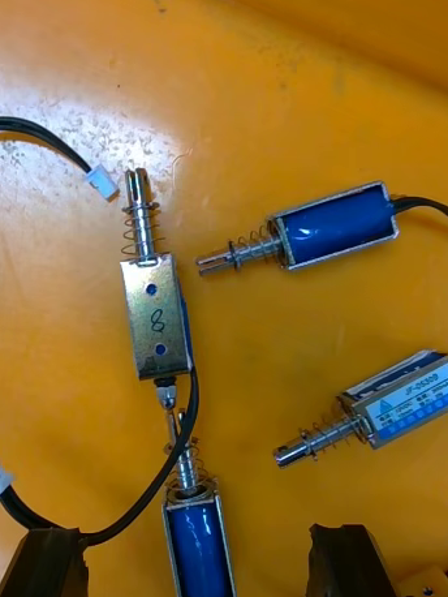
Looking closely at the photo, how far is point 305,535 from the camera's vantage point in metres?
0.148

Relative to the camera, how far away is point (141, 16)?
0.440ft

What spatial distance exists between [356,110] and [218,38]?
0.042 metres

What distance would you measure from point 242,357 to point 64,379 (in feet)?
0.162

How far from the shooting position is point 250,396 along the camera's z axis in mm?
144

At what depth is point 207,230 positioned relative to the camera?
0.458 ft

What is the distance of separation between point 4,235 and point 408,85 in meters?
0.118

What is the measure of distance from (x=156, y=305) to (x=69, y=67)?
6.8 centimetres

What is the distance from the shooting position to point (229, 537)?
14.6 centimetres

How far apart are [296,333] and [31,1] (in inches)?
4.45

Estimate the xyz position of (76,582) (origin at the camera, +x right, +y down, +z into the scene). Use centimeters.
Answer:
(-2.7, 5.3, 9.3)

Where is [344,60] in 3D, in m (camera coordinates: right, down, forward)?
(0.033, -0.065, 0.141)

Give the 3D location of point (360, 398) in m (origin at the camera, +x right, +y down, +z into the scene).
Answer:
(0.036, 0.026, 0.135)

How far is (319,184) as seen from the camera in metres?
0.142

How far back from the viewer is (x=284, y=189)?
141 mm

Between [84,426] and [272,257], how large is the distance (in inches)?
2.76

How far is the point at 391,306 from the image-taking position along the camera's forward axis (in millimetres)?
147

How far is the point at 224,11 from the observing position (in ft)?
0.448
